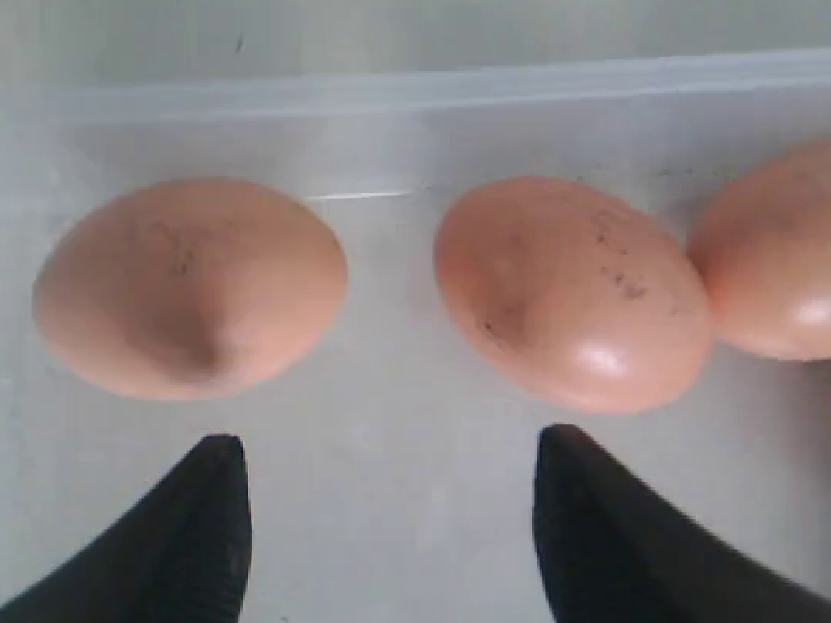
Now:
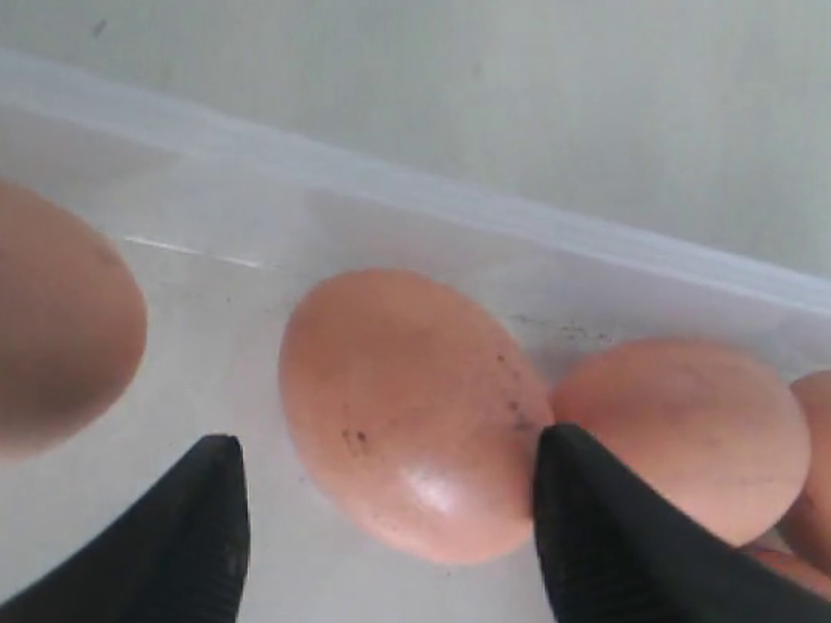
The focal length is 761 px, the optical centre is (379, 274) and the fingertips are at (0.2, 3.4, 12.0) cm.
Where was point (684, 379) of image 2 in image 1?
[799, 187]
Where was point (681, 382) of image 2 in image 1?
[796, 191]
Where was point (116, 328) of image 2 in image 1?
[323, 265]
